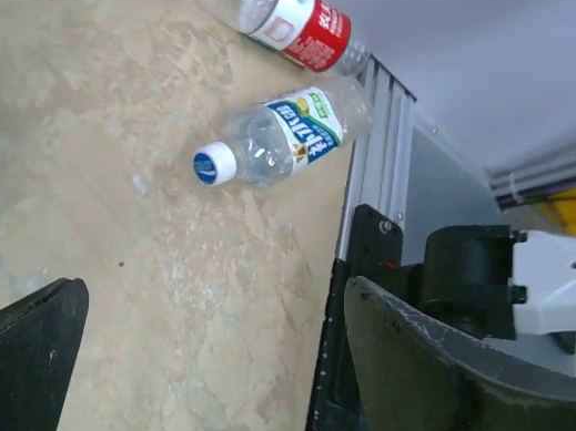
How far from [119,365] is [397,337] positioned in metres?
0.25

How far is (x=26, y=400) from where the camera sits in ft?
0.33

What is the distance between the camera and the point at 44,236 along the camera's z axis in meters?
0.29

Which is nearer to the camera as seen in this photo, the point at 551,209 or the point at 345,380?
the point at 345,380

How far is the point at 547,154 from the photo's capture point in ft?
2.27

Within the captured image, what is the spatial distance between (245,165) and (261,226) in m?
0.07

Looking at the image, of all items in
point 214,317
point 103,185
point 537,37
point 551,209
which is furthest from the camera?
point 551,209

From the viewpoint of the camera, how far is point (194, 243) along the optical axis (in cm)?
36.6

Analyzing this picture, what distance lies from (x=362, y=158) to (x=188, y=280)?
0.27 metres

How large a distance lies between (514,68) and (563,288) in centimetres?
32.9

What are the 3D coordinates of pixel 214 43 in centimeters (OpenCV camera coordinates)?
(-6.7, -15.7, 42.9)

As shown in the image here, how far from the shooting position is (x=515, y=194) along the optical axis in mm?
710

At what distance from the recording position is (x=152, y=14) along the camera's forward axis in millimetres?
388

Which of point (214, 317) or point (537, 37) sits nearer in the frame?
point (214, 317)

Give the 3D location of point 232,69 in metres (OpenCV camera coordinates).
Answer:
(-0.052, -0.135, 0.437)

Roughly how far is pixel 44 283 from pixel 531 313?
0.32m

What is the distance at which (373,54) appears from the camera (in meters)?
0.60

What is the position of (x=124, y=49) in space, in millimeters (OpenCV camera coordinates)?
(-128, -131, 362)

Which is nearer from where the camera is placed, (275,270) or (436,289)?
(436,289)

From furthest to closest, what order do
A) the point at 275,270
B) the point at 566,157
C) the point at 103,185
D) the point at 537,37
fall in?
1. the point at 566,157
2. the point at 537,37
3. the point at 275,270
4. the point at 103,185

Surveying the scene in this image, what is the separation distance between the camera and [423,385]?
0.298 ft

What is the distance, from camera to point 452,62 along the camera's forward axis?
1.914 ft

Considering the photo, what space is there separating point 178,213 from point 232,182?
0.06 meters
